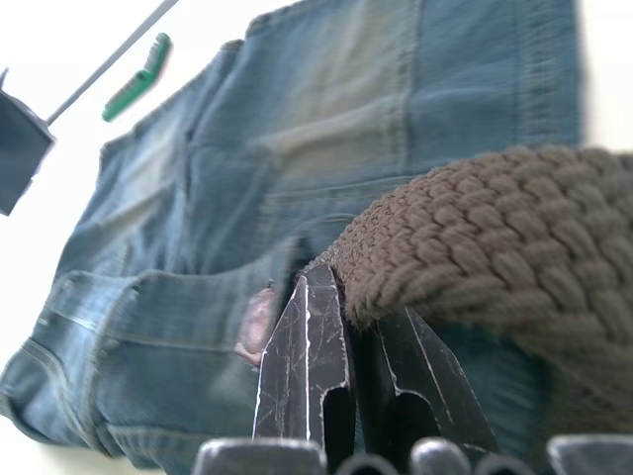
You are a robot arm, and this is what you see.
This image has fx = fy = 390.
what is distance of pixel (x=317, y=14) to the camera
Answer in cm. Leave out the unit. 31.6
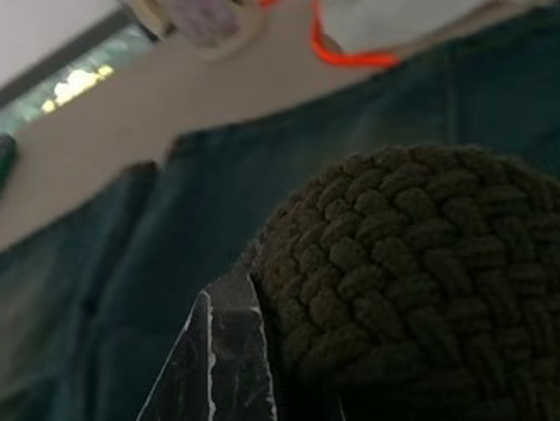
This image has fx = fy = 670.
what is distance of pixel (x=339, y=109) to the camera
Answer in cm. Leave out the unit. 37.4
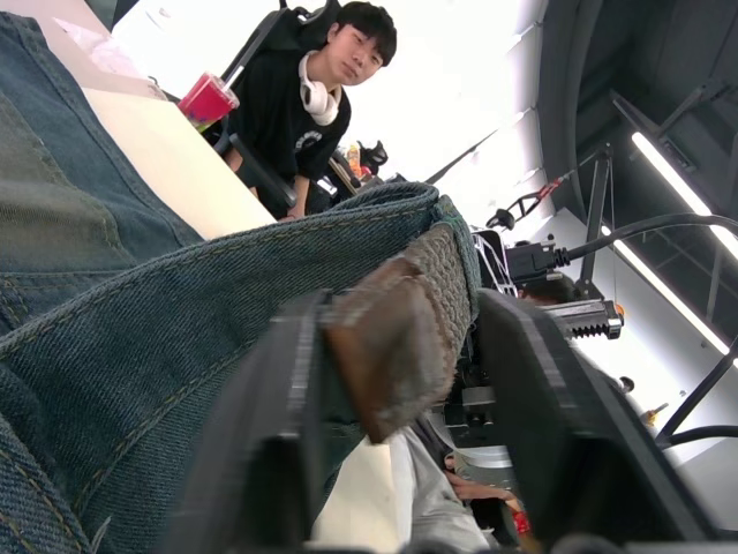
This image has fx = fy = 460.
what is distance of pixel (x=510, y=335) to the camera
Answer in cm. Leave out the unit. 8.2
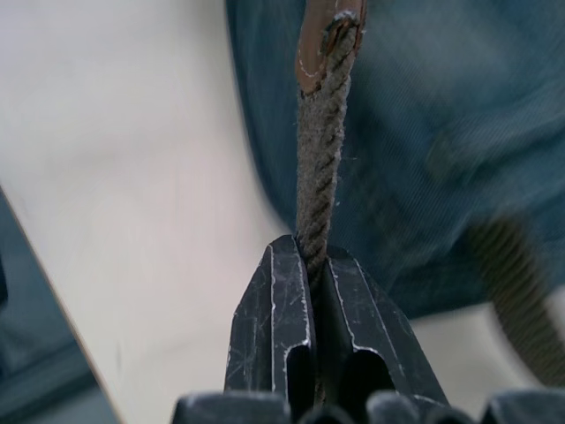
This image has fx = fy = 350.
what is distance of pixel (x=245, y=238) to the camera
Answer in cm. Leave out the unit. 15.1
